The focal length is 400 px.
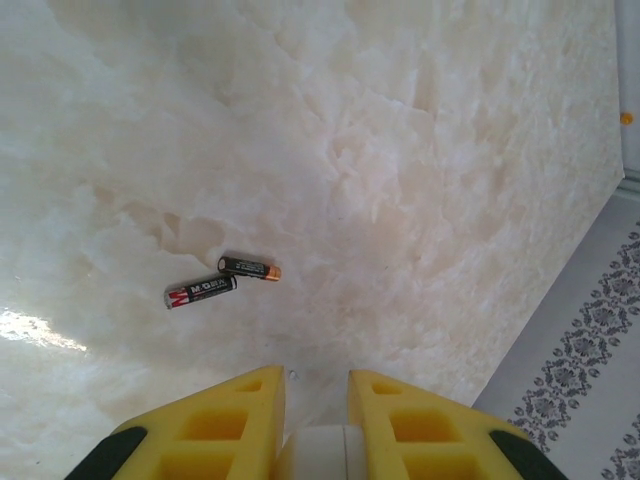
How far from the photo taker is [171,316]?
0.772 feet

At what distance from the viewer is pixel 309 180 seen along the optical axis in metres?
0.258

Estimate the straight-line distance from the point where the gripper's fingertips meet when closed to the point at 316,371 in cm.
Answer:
26.1

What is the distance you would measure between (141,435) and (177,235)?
16.7cm

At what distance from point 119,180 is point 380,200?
0.614ft

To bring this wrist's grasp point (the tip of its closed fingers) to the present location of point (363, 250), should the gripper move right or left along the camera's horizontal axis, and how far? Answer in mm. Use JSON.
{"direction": "right", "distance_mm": 40}

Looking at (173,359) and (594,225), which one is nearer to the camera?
(173,359)

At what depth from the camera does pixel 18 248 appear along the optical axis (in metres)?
0.174

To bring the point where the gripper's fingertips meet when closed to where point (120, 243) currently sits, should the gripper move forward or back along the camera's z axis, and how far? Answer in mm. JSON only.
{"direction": "forward", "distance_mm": 107}

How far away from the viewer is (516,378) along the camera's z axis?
0.677m

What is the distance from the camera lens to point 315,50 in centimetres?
22.4

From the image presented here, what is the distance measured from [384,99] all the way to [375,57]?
0.029 m

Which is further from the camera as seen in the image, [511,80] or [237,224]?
[511,80]

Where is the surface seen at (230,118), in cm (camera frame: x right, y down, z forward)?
(-4.4, -6.7, 21.0)

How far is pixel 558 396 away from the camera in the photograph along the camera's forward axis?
63.2 centimetres

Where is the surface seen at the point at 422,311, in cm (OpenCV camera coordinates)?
(11.5, 7.2, 41.3)

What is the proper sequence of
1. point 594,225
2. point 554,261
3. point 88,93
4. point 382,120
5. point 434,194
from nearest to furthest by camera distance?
1. point 88,93
2. point 382,120
3. point 434,194
4. point 554,261
5. point 594,225

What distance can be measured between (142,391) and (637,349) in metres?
0.707

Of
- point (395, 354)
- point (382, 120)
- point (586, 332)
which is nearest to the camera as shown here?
point (382, 120)

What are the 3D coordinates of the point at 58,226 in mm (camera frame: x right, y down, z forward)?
(-118, -8, 181)

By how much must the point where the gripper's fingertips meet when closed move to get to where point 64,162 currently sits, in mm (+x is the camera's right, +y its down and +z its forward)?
(-111, -70, 79)

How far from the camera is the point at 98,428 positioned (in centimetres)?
23.4

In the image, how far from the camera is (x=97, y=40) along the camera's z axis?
0.162m

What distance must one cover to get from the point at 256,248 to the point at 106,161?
0.334ft

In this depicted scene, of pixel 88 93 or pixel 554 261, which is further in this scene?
pixel 554 261

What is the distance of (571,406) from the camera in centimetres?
61.7
